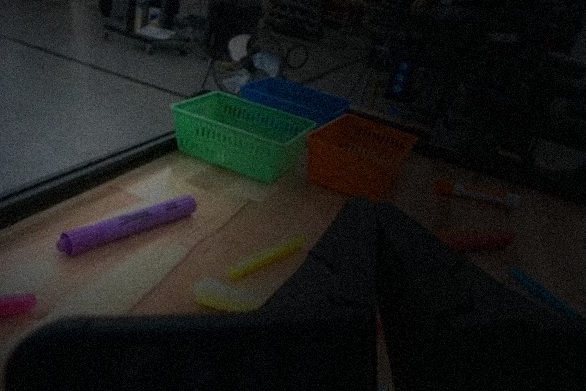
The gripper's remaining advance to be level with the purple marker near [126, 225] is 17 centimeters.
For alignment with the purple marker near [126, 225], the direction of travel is left.
